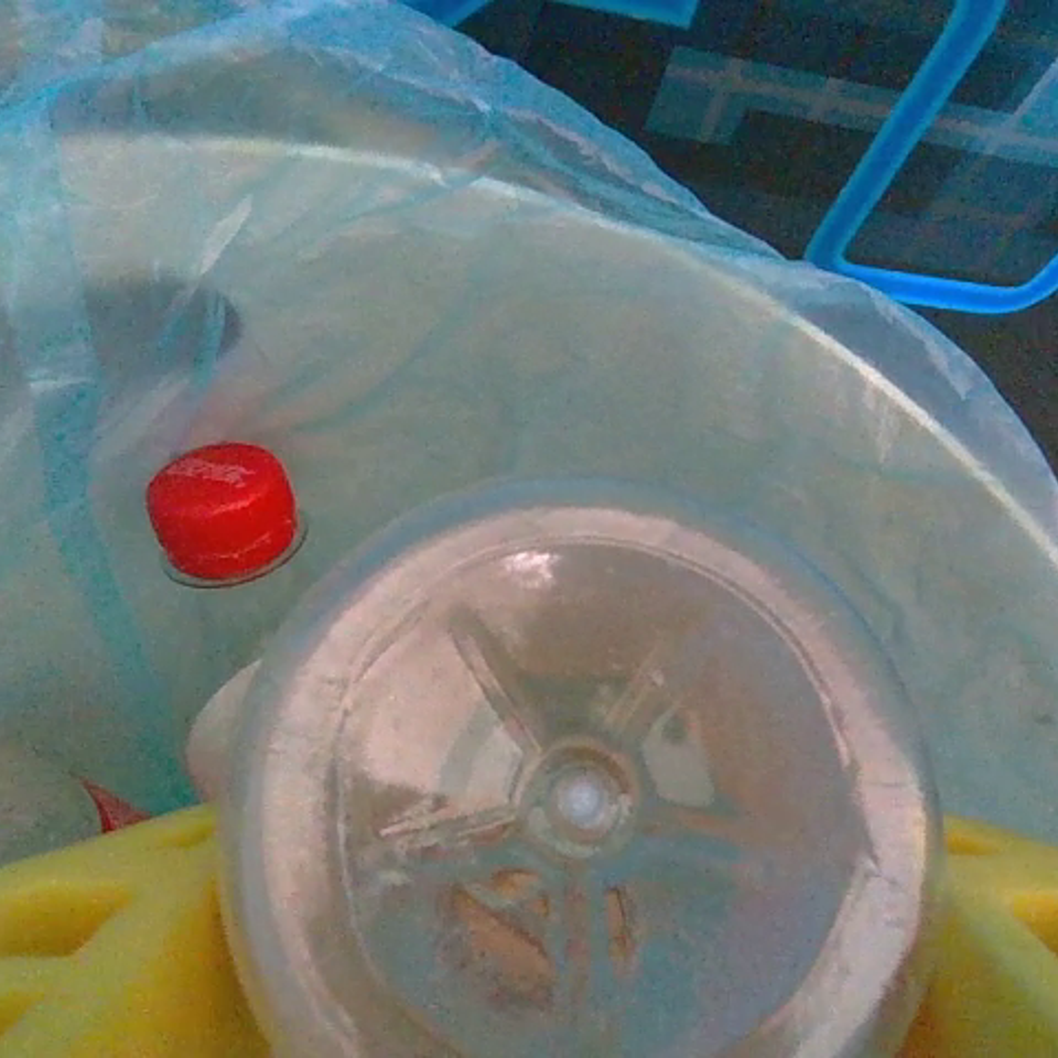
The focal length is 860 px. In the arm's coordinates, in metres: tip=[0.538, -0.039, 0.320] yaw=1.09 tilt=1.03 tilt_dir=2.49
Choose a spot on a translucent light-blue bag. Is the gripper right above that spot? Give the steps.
Translucent light-blue bag: at (732, 375)
Where the gripper would land: (567, 842)
Error right in the image ≈ 0.034 m
Error up in the image ≈ 0.084 m
Image right, in the arm's axes = (cos(yaw), sin(yaw)) = (cos(1.09), sin(1.09)) = (0.462, 0.887)
Image up, in the arm's axes = (-sin(yaw), cos(yaw)) = (-0.887, 0.462)
Move = error right × image right + error up × image up = 0.034 × (0.462, 0.887) + 0.084 × (-0.887, 0.462) = (-0.059, 0.069) m
Goal = tip + move = (0.538, -0.039) + (-0.059, 0.069) = (0.479, 0.030) m
Length of the move = √((-0.059)² + 0.069²) = 0.091 m
Lined up (within 0.02 m)? 0.091 ≥ 0.02, so no
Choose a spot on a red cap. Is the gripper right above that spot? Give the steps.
Red cap: at (221, 508)
Where the gripper would land: (567, 842)
Error right in the image ≈ -0.054 m
Error up in the image ≈ 0.069 m
Image right, in the arm's axes = (cos(yaw), sin(yaw)) = (cos(1.09), sin(1.09)) = (0.462, 0.887)
Image up, in the arm's axes = (-sin(yaw), cos(yaw)) = (-0.887, 0.462)
Move = error right × image right + error up × image up = -0.054 × (0.462, 0.887) + 0.069 × (-0.887, 0.462) = (-0.086, -0.016) m
Goal = tip + move = (0.538, -0.039) + (-0.086, -0.016) = (0.452, -0.055) m
Length of the move = √((-0.086)² + (-0.016)²) = 0.087 m
Lined up (within 0.02 m)? 0.087 ≥ 0.02, so no
